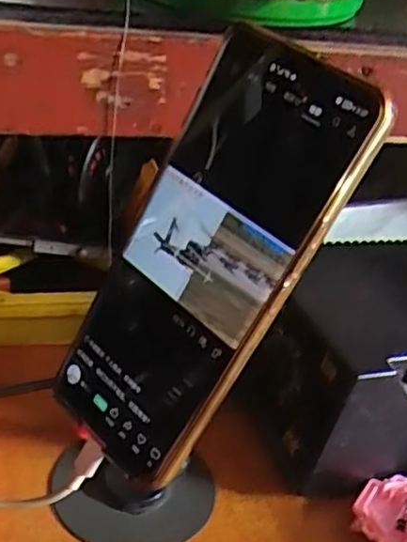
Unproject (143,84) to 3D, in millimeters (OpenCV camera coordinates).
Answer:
(-30, -87, 347)

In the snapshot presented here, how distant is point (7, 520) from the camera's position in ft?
0.94

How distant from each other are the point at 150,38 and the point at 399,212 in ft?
0.65

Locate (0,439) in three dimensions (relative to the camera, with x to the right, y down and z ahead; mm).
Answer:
(-109, 90, 331)

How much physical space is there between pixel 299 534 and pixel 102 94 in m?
0.24

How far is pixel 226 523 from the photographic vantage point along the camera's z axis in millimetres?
305

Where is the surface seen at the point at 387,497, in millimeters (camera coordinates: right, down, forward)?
(96, 117, 323)

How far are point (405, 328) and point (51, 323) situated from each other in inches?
8.96

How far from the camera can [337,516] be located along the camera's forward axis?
0.32m

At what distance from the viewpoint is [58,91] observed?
33.0cm

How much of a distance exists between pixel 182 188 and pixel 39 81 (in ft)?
0.35

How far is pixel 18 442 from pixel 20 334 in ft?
0.36

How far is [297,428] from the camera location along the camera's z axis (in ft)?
1.05

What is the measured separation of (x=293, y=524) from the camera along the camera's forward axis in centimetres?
31.2

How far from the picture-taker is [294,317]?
330 millimetres

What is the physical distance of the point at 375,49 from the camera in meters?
0.37

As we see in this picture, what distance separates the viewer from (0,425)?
337 millimetres
